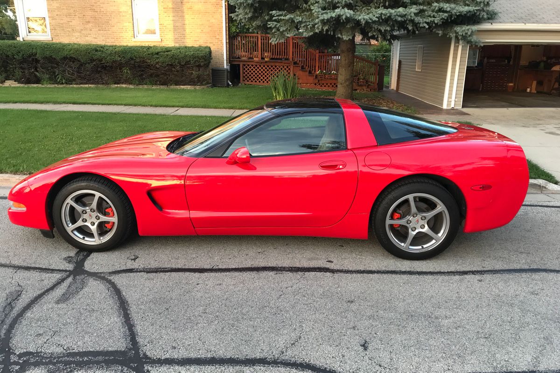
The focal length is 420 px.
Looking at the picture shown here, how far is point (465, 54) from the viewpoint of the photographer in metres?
13.4

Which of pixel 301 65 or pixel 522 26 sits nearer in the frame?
pixel 522 26

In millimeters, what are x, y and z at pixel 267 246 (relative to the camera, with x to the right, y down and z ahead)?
(-119, 582, 4016)

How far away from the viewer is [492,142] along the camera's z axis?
3.76 meters

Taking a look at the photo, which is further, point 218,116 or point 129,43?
point 129,43

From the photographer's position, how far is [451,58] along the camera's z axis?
13.5 metres

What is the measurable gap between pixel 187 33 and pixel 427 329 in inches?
688

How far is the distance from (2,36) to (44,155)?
22.7 m

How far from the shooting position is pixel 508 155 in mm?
3660

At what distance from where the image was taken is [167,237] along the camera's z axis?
419 cm

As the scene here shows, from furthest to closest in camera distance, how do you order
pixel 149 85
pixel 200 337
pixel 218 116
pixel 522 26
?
pixel 149 85 > pixel 522 26 > pixel 218 116 > pixel 200 337

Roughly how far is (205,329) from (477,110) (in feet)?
41.8

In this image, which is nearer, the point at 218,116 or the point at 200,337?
the point at 200,337

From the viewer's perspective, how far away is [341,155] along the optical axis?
3.61m

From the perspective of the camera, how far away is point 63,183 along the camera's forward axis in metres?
3.77

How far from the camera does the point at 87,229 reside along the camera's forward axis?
3809mm

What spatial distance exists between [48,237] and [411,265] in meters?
3.31

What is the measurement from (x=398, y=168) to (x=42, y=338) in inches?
115

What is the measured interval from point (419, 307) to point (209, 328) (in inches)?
59.0

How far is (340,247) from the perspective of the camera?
4016mm

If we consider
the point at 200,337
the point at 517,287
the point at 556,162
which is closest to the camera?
the point at 200,337

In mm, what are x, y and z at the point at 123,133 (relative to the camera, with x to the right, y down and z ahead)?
(-3129, -1071, 8359)

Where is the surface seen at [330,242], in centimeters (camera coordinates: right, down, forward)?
(49, 55, 410)
